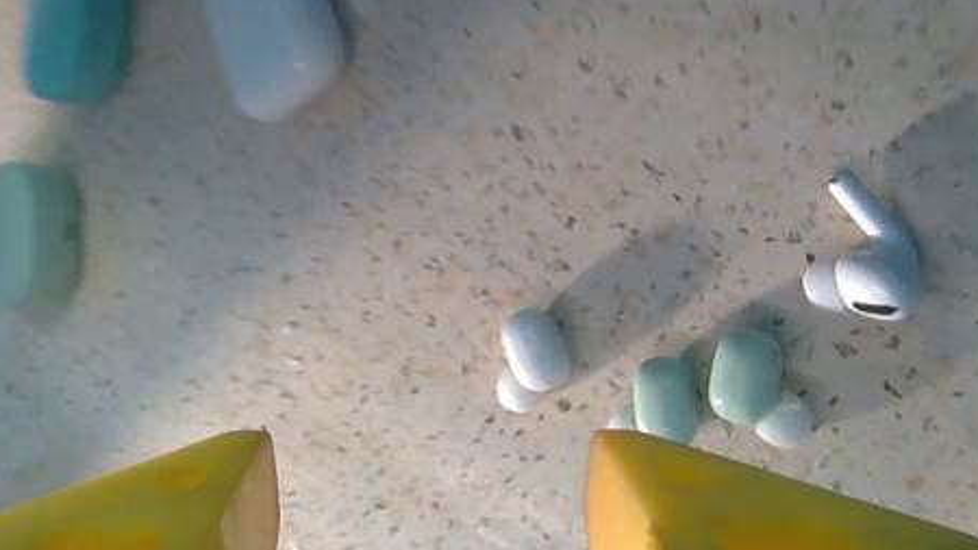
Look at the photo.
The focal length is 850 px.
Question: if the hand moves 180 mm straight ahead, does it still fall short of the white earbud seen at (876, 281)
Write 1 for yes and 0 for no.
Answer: 0

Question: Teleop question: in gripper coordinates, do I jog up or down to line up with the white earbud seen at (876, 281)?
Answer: It's down.

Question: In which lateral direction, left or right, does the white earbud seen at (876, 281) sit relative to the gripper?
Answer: Should be right.

